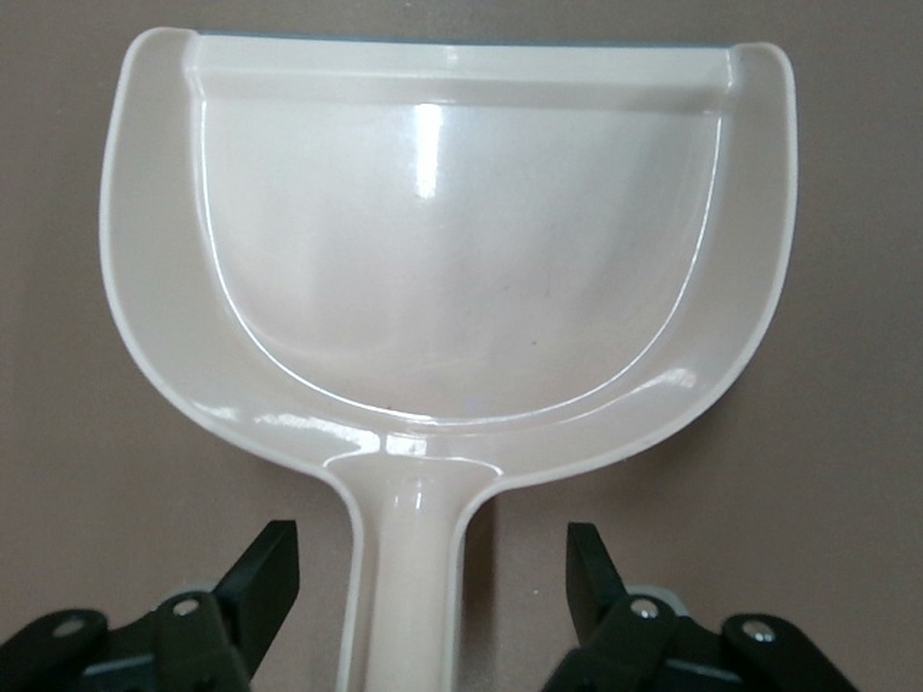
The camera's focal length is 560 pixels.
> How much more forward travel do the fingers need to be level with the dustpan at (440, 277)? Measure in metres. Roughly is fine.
0.06
